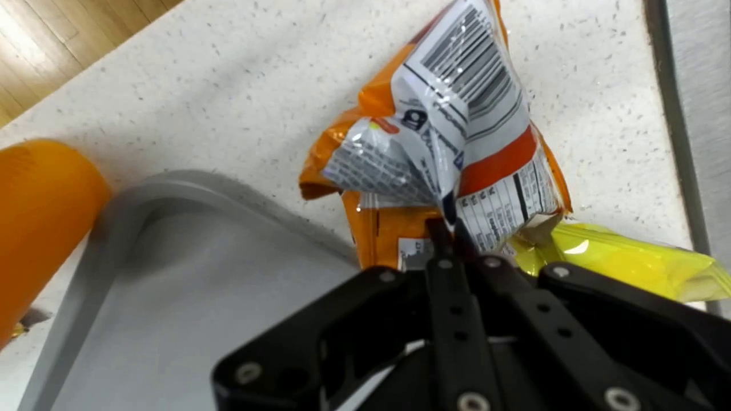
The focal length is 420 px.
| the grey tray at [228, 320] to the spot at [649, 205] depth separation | 59mm |
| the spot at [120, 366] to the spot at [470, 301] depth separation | 227mm |
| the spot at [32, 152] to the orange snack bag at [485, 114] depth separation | 71mm |
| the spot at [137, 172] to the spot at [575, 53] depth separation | 43mm |
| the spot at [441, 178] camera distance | 144mm |
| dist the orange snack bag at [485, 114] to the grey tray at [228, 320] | 236mm |
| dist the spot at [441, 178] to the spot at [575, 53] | 110mm |
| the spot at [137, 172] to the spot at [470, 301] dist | 216mm |
